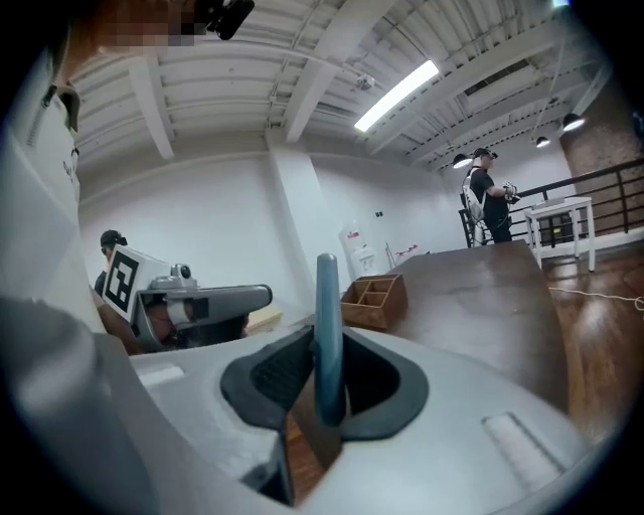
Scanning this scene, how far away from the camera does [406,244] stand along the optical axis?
10.019 ft

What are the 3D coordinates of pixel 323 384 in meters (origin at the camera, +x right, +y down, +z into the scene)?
(0.000, 0.084, 0.079)

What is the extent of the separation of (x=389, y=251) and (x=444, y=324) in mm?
2644

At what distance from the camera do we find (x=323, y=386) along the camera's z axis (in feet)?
0.26

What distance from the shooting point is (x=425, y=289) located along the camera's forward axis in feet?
1.85

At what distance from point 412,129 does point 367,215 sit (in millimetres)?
2356

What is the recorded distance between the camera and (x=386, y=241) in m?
2.78

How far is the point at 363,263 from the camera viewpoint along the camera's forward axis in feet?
6.90

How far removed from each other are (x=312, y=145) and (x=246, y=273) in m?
2.18

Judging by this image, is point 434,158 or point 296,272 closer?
point 296,272

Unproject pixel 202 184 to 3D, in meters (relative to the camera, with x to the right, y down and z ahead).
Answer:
(-1.504, -0.848, 1.494)

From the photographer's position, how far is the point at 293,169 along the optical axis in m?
1.83

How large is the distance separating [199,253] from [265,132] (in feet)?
6.13

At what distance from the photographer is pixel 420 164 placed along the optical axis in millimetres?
4035

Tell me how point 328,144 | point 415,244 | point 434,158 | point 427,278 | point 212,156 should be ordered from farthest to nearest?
point 434,158 → point 415,244 → point 328,144 → point 212,156 → point 427,278

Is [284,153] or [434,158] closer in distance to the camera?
[284,153]

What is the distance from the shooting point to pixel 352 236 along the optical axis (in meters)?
2.14
